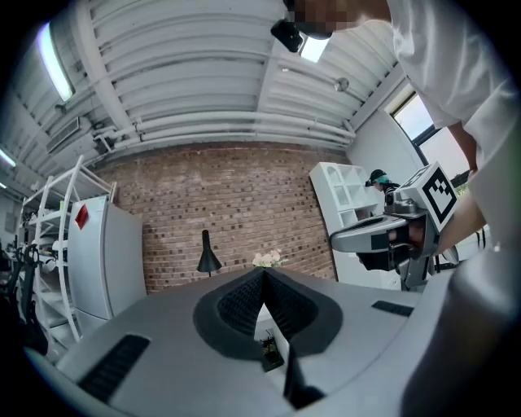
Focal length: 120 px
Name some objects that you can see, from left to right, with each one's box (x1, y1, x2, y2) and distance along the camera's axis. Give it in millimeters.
- black lamp: [197, 230, 221, 276], 616 mm
- white flower: [261, 254, 273, 267], 699 mm
- white shelf cabinet: [310, 163, 401, 290], 1347 mm

